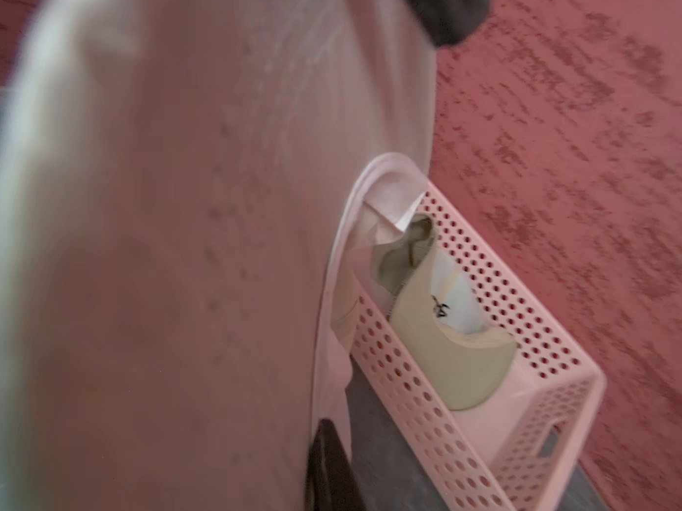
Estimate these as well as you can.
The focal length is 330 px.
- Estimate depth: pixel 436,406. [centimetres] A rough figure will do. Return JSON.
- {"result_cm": 31}
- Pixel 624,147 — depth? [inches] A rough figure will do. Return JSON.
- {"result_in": 16}
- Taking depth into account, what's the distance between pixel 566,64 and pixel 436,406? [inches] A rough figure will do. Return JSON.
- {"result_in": 16}
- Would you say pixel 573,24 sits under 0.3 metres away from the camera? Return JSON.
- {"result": false}
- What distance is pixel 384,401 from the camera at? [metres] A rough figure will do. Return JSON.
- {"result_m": 0.37}
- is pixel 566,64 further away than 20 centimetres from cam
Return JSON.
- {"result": true}
